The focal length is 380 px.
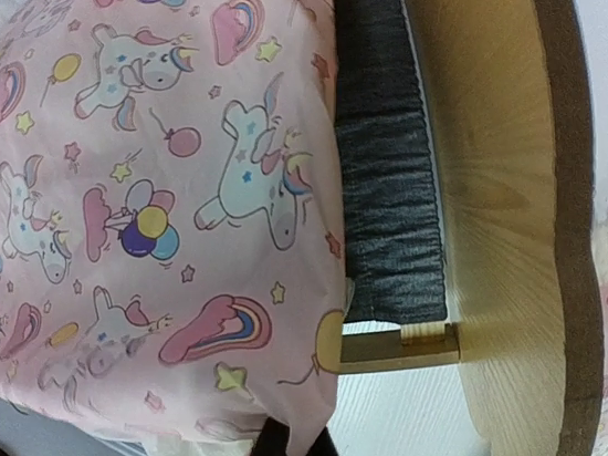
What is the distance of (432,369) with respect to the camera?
1.055 ft

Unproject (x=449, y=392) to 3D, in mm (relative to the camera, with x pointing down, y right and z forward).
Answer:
(155, 139, 320)

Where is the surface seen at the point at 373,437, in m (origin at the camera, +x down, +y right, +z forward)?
(0.215, 0.072, 0.346)

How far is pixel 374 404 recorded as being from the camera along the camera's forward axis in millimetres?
340

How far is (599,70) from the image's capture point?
25.0 centimetres

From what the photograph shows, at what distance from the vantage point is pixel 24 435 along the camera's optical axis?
0.506 meters

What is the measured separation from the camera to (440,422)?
32.6 centimetres

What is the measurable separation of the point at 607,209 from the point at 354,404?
0.994 ft

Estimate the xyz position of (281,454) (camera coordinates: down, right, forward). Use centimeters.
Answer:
(5.0, -0.5, 7.3)

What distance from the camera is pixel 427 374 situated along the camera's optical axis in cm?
32.4

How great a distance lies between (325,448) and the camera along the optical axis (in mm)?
73

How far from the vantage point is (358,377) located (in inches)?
13.39

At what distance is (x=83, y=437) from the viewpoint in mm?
446
